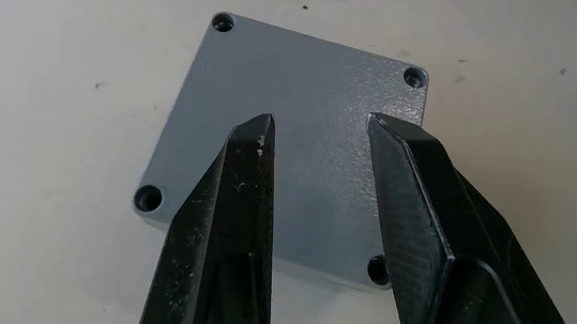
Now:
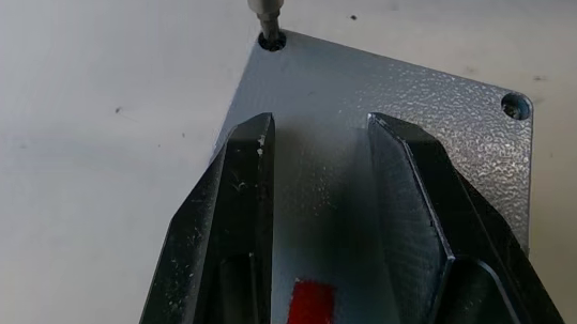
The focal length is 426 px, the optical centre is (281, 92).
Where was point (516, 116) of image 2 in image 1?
[416, 85]
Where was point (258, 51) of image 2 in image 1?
[212, 33]
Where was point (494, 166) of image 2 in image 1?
hidden
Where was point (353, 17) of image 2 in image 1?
[305, 7]
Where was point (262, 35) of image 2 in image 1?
[217, 18]
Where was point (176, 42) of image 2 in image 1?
[149, 28]
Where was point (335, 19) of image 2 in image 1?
[290, 9]
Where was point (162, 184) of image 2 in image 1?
[136, 149]
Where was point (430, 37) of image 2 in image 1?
[372, 25]
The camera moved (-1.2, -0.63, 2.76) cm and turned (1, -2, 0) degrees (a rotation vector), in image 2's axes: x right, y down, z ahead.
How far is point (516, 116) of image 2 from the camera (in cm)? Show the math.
Same point in image 1: (416, 85)
Lens distortion: small
Corrected for the turn = (416, 85) rotated by (-1, 2, 0) degrees = (433, 92)
Parallax in x = 433 - 516 = -83 px
Pixels from centre = 433 - 281 = 152 px
Depth = (focal length * move right - pixels from centre * move ahead) / parallax = (426 * (-1.2) - 152 * 2.76) / (-83) = (-511.2 - 419.52) / (-83) = -930.72 / (-83) = 11.2 cm
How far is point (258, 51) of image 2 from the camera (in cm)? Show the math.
Same point in image 1: (212, 33)
Lens distortion: small
Corrected for the turn = (212, 33) rotated by (-1, 2, 0) degrees = (227, 41)
Parallax in x = 227 - 258 = -31 px
Pixels from centre = 227 - 281 = -54 px
Depth = (focal length * move right - pixels from centre * move ahead) / parallax = (426 * (-1.2) - (-54) * 2.76) / (-31) = (-511.2 - (-149.04)) / (-31) = -362.16 / (-31) = 11.7 cm
